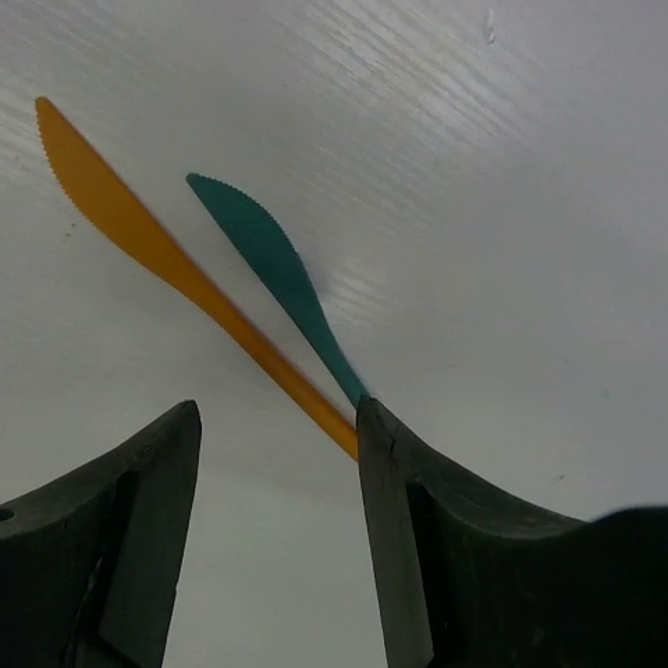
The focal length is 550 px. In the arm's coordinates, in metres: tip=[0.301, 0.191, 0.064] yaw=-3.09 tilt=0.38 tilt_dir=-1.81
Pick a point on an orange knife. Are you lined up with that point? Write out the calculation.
Orange knife: at (149, 237)
Spot straight below the gripper: (269, 342)
Gap right in the picture ≈ -0.033 m
Gap up in the picture ≈ 0.039 m
Picture right, in the arm's axes = (cos(yaw), sin(yaw)) = (cos(-3.09), sin(-3.09)) = (-0.999, -0.052)
Picture up, in the arm's axes = (-sin(yaw), cos(yaw)) = (0.052, -0.999)
Move = gap right * picture right + gap up * picture up = -0.033 * (-0.999, -0.052) + 0.039 * (0.052, -0.999) = (0.035, -0.037) m
New position = tip + move = (0.301, 0.191) + (0.035, -0.037) = (0.336, 0.154) m
Length of the move = sqrt(0.035^2 + (-0.037)^2) = 0.051 m
Lined up (within 0.02 m)? 0.051 >= 0.02, so no
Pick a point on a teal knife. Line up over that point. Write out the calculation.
Teal knife: at (274, 279)
Spot straight below the gripper: (269, 342)
Gap right in the picture ≈ 0.003 m
Gap up in the picture ≈ 0.023 m
Picture right, in the arm's axes = (cos(yaw), sin(yaw)) = (cos(-3.09), sin(-3.09)) = (-0.999, -0.052)
Picture up, in the arm's axes = (-sin(yaw), cos(yaw)) = (0.052, -0.999)
Move = gap right * picture right + gap up * picture up = 0.003 * (-0.999, -0.052) + 0.023 * (0.052, -0.999) = (-0.002, -0.023) m
New position = tip + move = (0.301, 0.191) + (-0.002, -0.023) = (0.299, 0.168) m
Length of the move = sqrt((-0.002)^2 + (-0.023)^2) = 0.023 m
Lined up already (within 0.02 m)? 0.023 >= 0.02, so no
